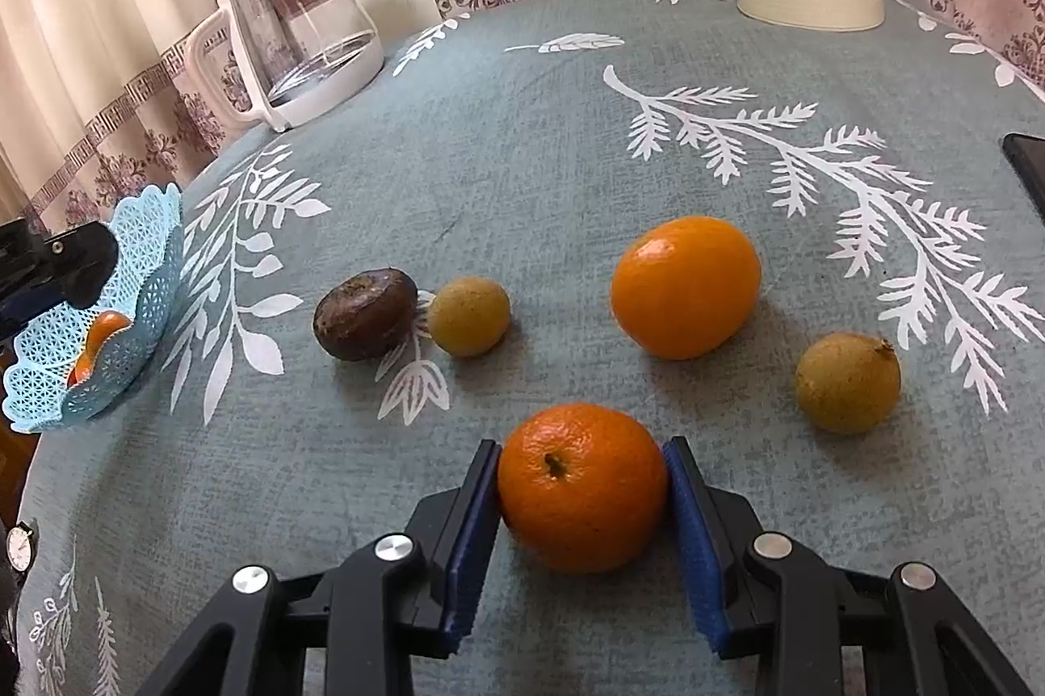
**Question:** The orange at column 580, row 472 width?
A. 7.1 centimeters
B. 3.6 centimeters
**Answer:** B

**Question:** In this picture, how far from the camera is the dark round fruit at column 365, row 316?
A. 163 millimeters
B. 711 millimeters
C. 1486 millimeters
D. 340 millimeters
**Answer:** A

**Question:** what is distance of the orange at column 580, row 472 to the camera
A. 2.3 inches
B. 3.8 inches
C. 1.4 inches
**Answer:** B

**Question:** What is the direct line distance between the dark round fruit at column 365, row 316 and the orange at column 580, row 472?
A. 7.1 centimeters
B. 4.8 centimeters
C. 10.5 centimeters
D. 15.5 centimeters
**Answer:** C

